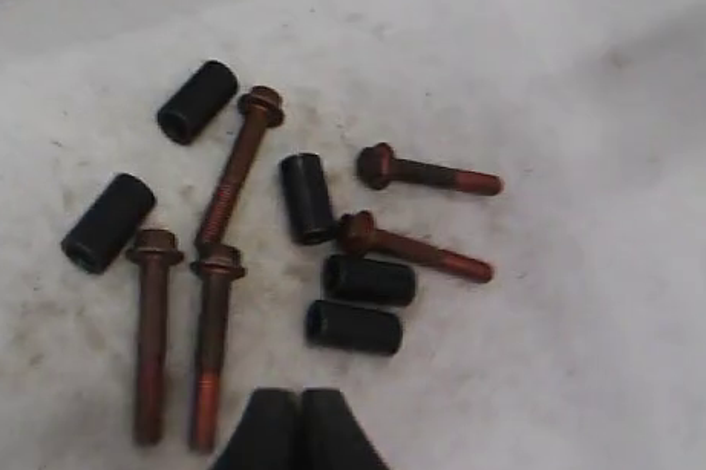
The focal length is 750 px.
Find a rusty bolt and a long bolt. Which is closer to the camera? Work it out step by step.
Rusty bolt: pixel (259, 104), depth ≈ 28.7 cm
Long bolt: pixel (219, 268), depth ≈ 25.8 cm
Compare the depths: 25.8 < 28.7
Closer: long bolt
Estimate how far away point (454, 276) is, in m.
0.31
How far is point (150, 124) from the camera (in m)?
0.28
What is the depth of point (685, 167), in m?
0.38
